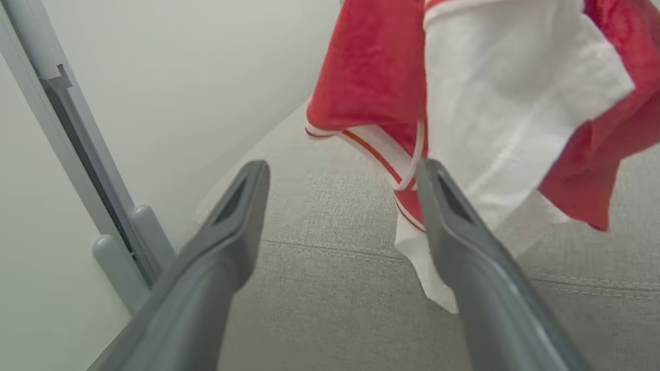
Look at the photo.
Is the distance from the camera to pixel (658, 282) smaller than the distance from the camera to pixel (74, 125)?
1) Yes
2) No
Answer: 1)
From where the camera sits, does pixel (405, 280) lie nearer than pixel (171, 342)?
1) Yes
2) No
Answer: 2)
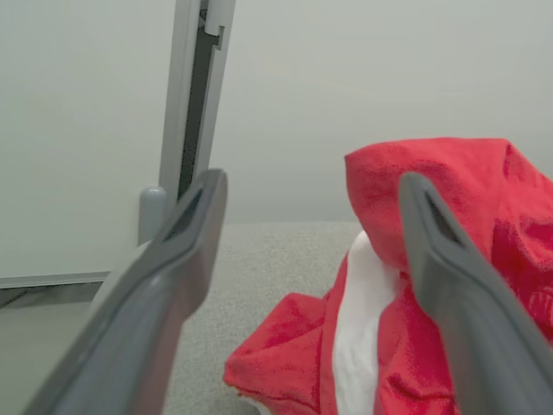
Is the distance from the camera to pixel (278, 100) smaller than the distance from the camera to pixel (313, 227)?
1) Yes
2) No
Answer: 2)
From where the camera sits, does pixel (210, 101) lie nearer than pixel (471, 125)?
1) Yes
2) No
Answer: 1)
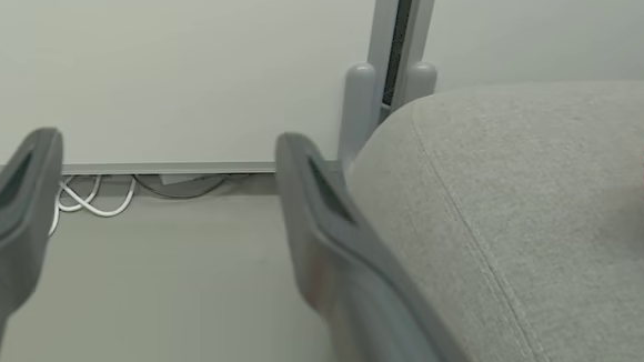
Is the distance from the camera to pixel (492, 293) smaller than the distance from the camera to pixel (193, 77)?
1) Yes
2) No
Answer: 1)
From where the camera sits, does pixel (454, 98) lie nearer than pixel (468, 149)?
1) No
2) Yes
Answer: 1)
